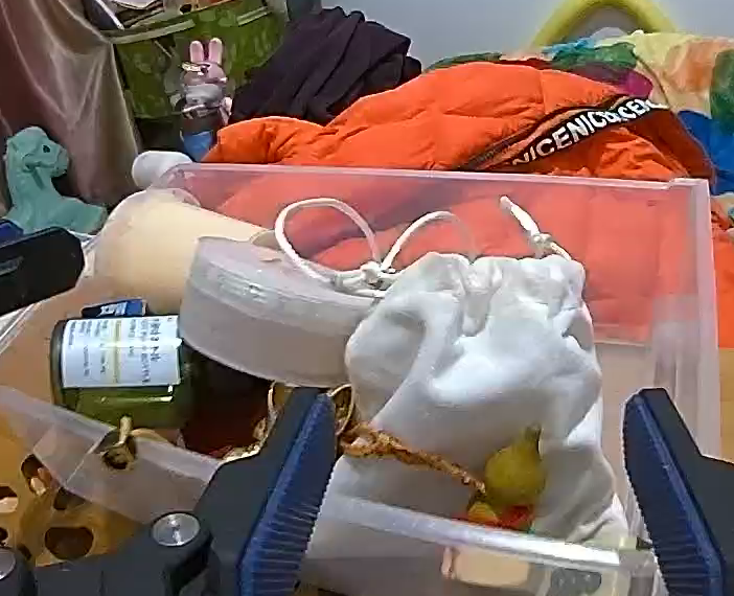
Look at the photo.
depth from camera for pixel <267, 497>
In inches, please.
3.5 inches

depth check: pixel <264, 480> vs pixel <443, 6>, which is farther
pixel <443, 6>

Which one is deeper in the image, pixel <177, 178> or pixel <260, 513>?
pixel <177, 178>

